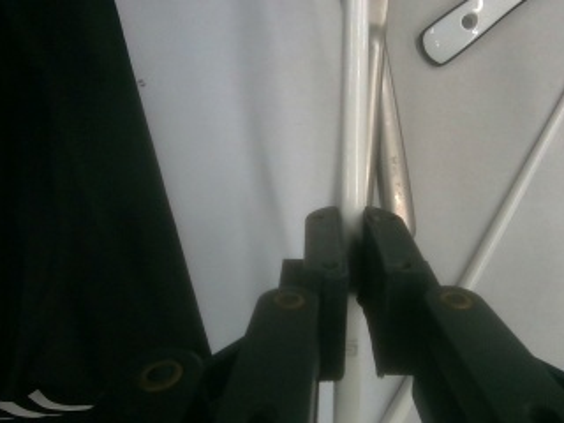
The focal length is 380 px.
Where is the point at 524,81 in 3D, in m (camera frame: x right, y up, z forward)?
(0.112, 0.060, 0.166)

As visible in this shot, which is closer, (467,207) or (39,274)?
(467,207)

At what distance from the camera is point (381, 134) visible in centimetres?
16.0

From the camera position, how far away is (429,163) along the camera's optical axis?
16.6cm

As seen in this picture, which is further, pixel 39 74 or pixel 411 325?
pixel 39 74

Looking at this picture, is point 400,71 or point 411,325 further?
point 400,71

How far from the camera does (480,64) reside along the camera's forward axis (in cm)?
16.5

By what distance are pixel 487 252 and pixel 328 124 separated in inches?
3.71

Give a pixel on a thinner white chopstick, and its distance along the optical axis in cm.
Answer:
(527, 177), 16.9 cm

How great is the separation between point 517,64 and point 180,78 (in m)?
0.15

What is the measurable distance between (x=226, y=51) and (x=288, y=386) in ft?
0.46

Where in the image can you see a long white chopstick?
[353,124]

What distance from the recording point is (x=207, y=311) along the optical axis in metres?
0.16

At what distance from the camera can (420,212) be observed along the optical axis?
0.548 feet

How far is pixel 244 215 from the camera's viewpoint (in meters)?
0.16

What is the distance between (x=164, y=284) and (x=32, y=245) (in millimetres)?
74

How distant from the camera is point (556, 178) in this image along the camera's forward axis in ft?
0.56

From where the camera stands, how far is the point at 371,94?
156mm

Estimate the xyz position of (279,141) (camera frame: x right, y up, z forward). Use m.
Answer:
(-0.001, 0.029, 0.161)
